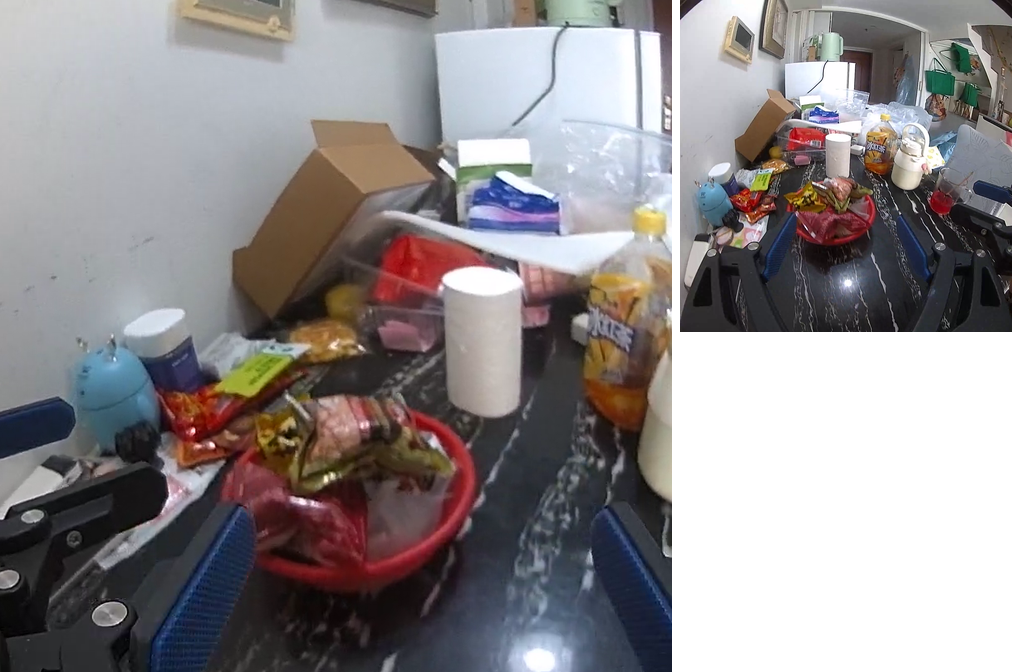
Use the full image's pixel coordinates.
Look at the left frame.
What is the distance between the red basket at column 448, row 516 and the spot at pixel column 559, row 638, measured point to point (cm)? 10.9 centimetres
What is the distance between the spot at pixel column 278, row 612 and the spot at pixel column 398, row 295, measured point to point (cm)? 42.2 centimetres
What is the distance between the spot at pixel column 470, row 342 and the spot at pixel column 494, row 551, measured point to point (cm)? 19.4 centimetres
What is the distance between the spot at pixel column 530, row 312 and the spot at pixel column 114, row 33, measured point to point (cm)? 63.9 centimetres
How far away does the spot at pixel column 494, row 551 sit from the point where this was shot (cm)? 33.1 centimetres
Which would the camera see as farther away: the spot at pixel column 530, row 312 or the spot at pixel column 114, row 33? The spot at pixel column 530, row 312
